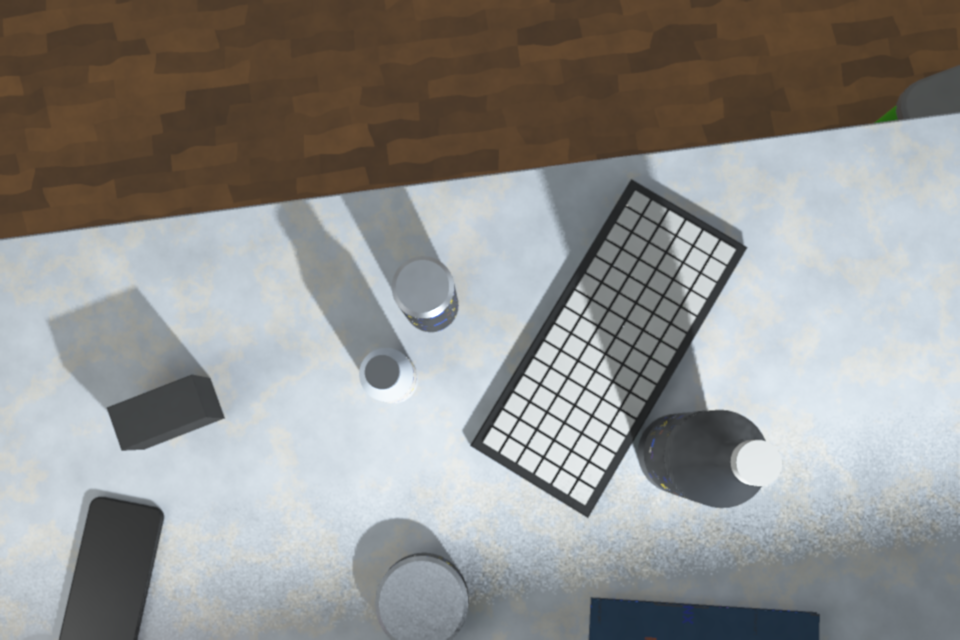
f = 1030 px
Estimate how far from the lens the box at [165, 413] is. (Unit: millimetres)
Roughly 928 mm

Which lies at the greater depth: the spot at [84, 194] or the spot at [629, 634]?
The spot at [84, 194]

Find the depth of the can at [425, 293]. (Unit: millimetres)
Roughly 867 mm

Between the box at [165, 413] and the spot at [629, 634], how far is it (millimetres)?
Roughly 470 mm

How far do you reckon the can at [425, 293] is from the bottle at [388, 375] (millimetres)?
Roughly 80 mm

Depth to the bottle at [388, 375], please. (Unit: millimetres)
Roughly 888 mm

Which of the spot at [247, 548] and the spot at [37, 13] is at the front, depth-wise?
The spot at [247, 548]

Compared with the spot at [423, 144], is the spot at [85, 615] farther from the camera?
No

